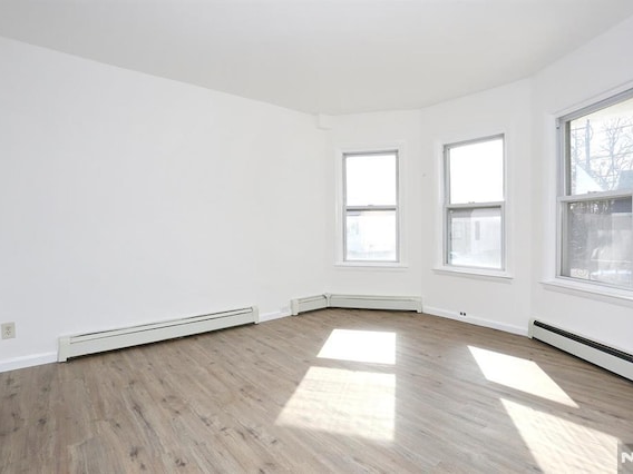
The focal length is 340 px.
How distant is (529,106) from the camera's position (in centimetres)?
360

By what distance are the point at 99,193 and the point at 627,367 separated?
4732mm

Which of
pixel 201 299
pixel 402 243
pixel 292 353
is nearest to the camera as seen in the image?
pixel 292 353

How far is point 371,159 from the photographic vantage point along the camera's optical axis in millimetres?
4983

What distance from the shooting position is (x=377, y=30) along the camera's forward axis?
9.07 feet

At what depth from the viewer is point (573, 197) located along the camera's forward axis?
3132mm

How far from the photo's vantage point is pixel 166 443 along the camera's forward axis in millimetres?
1933

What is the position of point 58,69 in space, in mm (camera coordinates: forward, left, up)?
(3183, 2300, 1500)

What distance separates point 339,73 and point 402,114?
148cm

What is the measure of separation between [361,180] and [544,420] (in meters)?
3.65

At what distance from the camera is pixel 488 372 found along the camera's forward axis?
2.74m

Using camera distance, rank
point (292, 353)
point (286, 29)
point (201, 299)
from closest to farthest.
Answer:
point (286, 29) < point (292, 353) < point (201, 299)

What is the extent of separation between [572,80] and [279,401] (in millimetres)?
3752

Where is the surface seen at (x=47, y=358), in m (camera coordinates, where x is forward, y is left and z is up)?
(3.13, 2.35, -1.07)

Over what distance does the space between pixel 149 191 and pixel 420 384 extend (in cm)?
316

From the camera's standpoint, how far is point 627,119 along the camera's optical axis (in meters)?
2.69

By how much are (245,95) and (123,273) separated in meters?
2.43

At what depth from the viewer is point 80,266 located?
10.8 feet

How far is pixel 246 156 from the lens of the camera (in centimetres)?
433

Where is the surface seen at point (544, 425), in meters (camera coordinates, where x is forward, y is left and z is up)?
(1.97, -1.35, -1.12)

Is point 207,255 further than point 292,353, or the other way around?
point 207,255

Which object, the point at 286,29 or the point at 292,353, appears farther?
the point at 292,353

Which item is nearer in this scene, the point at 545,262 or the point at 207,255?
the point at 545,262
